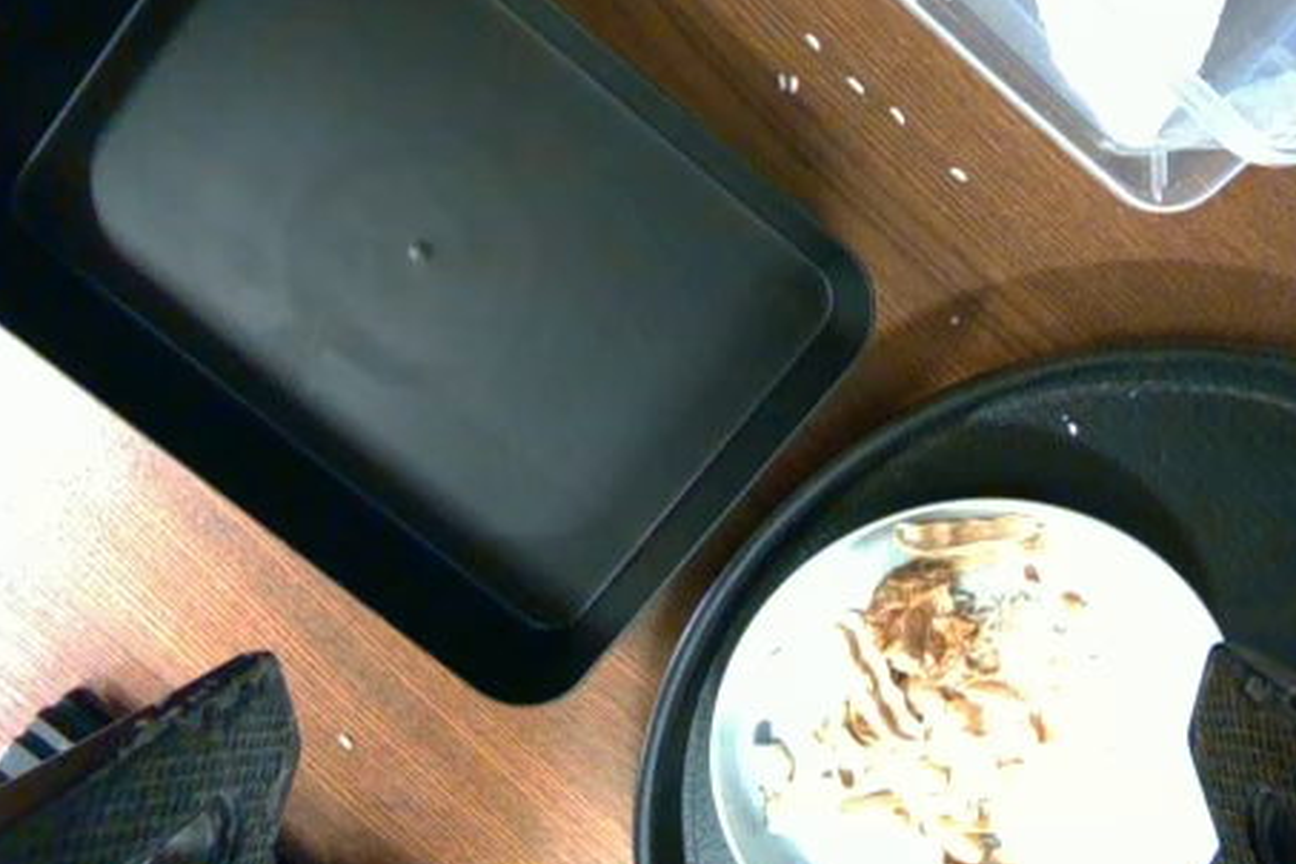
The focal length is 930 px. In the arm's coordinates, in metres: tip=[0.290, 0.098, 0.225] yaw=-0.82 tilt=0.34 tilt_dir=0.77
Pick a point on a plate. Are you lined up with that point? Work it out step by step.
Plate: pixel (1140, 627)
Spot straight below the gripper: (755, 392)
Error right in the image ≈ 0.138 m
Error up in the image ≈ -0.082 m
Image right, in the arm's axes = (cos(yaw), sin(yaw)) = (cos(-0.82), sin(-0.82)) = (0.682, -0.731)
Image up, in the arm's axes = (-sin(yaw), cos(yaw)) = (0.731, 0.682)
Move = error right × image right + error up × image up = 0.138 × (0.682, -0.731) + (-0.082) × (0.731, 0.682) = (0.034, -0.157) m
Target = tip + move = (0.290, 0.098) + (0.034, -0.157) = (0.324, -0.059) m
Length of the move = √(0.034² + (-0.157)²) = 0.161 m
Lined up (within 0.02 m)? 0.161 ≥ 0.02, so no
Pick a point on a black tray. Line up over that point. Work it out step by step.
Black tray: pixel (281, 167)
Spot straight below the gripper: (755, 392)
Error right in the image ≈ -0.165 m
Error up in the image ≈ 0.076 m
Image right, in the arm's axes = (cos(yaw), sin(yaw)) = (cos(-0.82), sin(-0.82)) = (0.682, -0.731)
Image up, in the arm's axes = (-sin(yaw), cos(yaw)) = (0.731, 0.682)
Move = error right × image right + error up × image up = -0.165 × (0.682, -0.731) + 0.076 × (0.731, 0.682) = (-0.057, 0.172) m
Target = tip + move = (0.290, 0.098) + (-0.057, 0.172) = (0.233, 0.270) m
Length of the move = √((-0.057)² + 0.172²) = 0.181 m
Lined up to begin with (within 0.02 m)? 0.181 ≥ 0.02, so no
